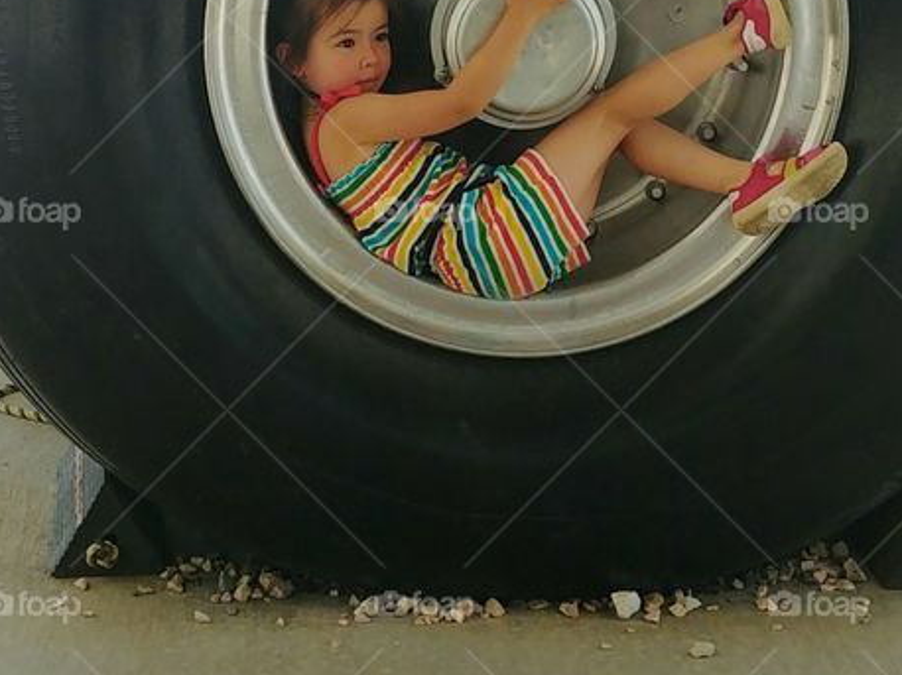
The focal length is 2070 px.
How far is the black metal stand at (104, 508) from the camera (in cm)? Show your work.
Edges: (73, 449), (73, 580)
Physical size ≈ 12.8 cm
Apparent size = 580 − 449 = 131 px
Depth = focal length × physical size / apparent size = 2070 × 12.8 / 131 = 202.3 cm
